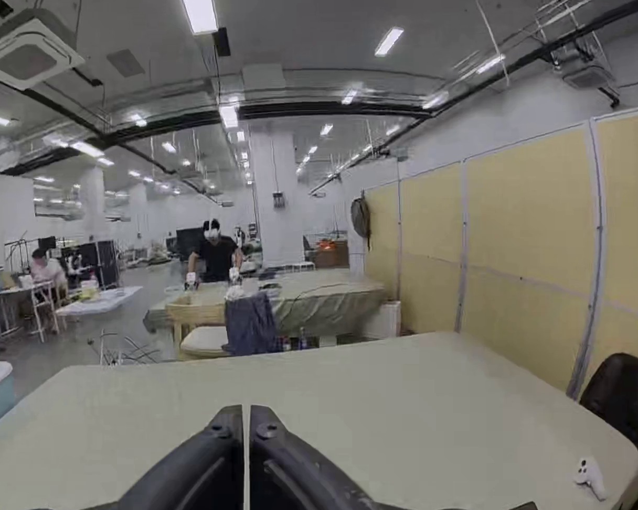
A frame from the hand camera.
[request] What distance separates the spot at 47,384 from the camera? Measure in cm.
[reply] 82.8 centimetres
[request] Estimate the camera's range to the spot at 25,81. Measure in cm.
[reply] 188.1 centimetres
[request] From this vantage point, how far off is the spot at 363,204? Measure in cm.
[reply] 349.8 centimetres
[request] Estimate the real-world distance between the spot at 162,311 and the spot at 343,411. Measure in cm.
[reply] 185.2 centimetres
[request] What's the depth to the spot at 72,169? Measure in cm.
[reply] 591.9 centimetres
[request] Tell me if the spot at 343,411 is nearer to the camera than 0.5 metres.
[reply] no
